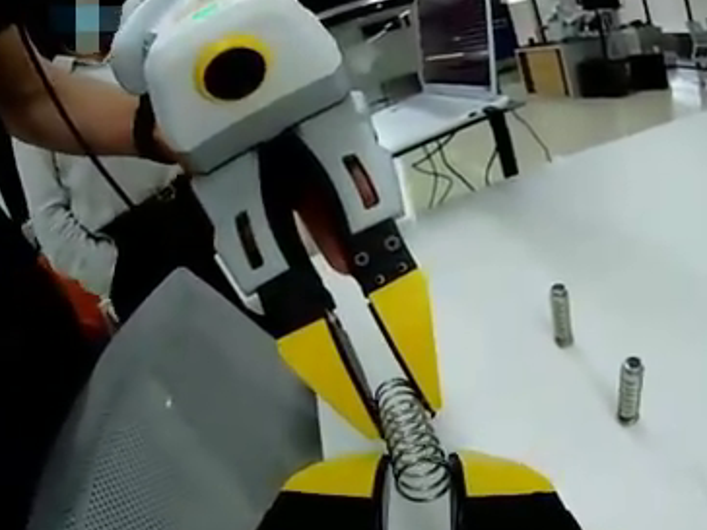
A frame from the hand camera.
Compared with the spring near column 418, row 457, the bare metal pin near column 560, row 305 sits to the right in the photo.
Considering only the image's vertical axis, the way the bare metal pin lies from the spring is up.
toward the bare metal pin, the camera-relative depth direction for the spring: farther
